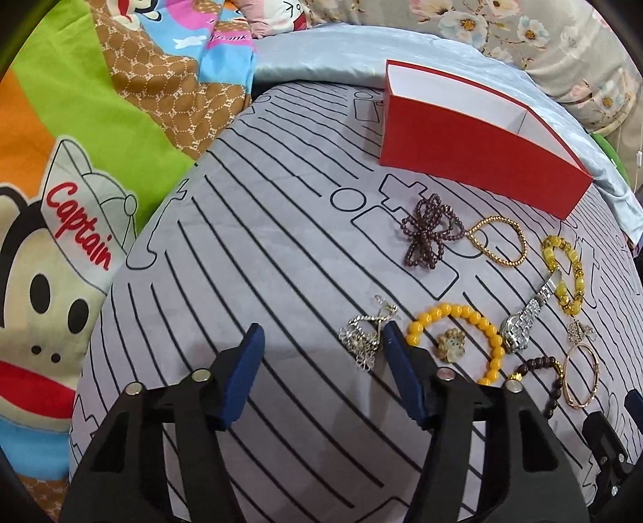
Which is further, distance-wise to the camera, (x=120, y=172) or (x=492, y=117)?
(x=492, y=117)

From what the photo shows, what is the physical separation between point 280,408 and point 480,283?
5.56 inches

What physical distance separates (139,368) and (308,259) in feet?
0.411

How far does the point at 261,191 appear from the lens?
17.7 centimetres

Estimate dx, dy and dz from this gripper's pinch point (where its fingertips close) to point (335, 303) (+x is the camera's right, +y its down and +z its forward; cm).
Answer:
(0.8, -1.2, 0.3)

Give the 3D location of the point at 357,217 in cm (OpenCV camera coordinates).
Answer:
(2.4, -3.0, 16.5)

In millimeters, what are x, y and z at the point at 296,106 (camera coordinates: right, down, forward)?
(-31, -195, 267)

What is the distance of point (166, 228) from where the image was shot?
15.9cm

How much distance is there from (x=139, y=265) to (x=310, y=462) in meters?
0.166

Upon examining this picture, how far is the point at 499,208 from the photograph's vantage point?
0.173m

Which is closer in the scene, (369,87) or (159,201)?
(159,201)

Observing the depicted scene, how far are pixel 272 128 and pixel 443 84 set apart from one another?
24.2cm

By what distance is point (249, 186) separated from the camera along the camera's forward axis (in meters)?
0.181

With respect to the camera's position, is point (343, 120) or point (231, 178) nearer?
point (231, 178)

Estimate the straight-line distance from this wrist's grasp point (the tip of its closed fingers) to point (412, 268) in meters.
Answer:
0.065

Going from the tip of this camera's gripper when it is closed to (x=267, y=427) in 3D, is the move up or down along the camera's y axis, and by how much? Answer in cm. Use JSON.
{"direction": "down", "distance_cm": 4.6}

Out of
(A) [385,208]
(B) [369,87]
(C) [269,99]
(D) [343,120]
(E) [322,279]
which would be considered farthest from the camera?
(B) [369,87]

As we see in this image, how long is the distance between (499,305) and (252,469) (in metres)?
0.173

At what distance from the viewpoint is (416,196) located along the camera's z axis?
0.587 ft

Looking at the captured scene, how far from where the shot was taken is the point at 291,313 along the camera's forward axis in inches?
5.12

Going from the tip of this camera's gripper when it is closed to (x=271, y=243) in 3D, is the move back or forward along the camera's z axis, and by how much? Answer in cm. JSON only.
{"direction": "forward", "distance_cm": 2.2}

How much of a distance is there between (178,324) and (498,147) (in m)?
0.262

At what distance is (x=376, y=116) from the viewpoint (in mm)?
254

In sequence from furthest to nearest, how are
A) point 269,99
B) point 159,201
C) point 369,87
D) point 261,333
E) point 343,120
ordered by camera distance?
point 369,87 > point 269,99 > point 343,120 > point 159,201 > point 261,333

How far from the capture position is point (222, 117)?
29.3 centimetres

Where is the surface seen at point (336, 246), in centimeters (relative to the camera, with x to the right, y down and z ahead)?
(0.9, -0.9, 15.2)

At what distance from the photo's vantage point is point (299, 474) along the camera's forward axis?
0.086 m
